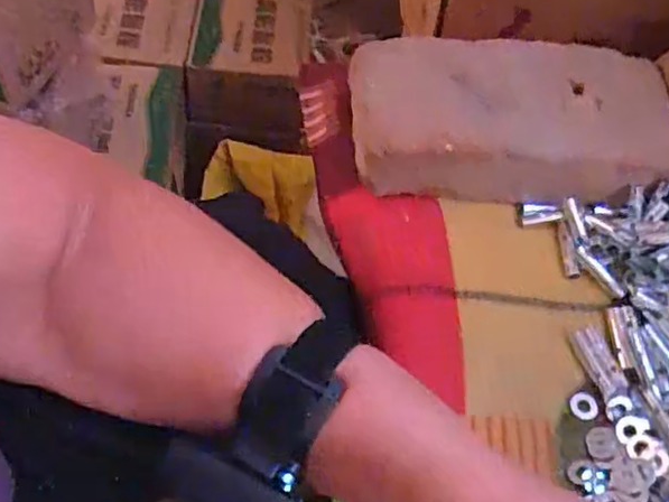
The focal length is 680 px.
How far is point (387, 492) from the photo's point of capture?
27.2cm

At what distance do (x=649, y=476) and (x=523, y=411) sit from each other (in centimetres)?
7.6

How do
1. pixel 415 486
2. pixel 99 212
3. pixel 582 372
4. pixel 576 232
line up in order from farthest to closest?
pixel 576 232 > pixel 582 372 > pixel 99 212 > pixel 415 486

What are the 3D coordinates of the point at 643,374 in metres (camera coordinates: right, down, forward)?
(0.190, 0.076, 0.414)

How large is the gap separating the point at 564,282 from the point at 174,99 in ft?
1.55

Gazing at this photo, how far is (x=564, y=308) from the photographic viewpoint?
1.488ft

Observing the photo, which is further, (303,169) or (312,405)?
(303,169)

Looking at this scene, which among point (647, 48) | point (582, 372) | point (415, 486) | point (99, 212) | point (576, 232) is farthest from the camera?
point (647, 48)

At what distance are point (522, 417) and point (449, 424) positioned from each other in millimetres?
144

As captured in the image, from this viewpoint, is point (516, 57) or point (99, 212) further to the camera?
point (516, 57)

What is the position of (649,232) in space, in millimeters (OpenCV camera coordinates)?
(212, -12, 459)

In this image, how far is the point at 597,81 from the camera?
495 mm

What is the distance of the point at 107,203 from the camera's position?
12.17 inches

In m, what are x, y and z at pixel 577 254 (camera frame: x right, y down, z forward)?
(0.166, 0.003, 0.463)

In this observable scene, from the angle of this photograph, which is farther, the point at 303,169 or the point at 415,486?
the point at 303,169

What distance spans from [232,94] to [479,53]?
0.35m

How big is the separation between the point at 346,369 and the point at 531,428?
0.17 meters

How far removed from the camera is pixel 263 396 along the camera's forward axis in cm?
28.5

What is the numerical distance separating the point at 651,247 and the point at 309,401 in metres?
0.29

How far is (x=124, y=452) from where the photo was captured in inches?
11.92

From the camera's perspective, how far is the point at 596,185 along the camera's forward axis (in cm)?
47.2

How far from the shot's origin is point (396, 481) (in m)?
0.27

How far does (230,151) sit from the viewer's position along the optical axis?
0.74 meters
